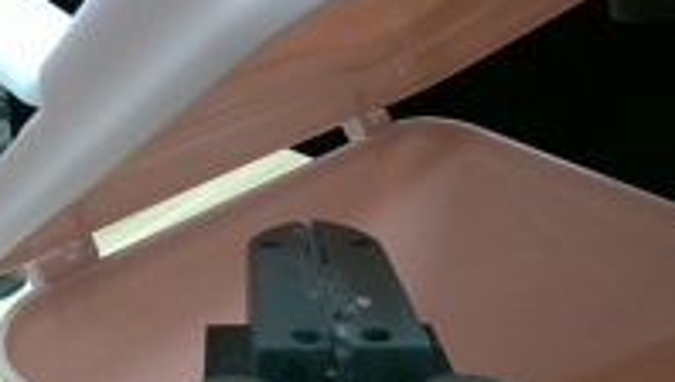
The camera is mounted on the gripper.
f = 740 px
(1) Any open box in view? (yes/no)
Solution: yes
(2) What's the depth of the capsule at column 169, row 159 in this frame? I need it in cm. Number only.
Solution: not in this picture
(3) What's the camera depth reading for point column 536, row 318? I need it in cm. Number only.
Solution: 32.5
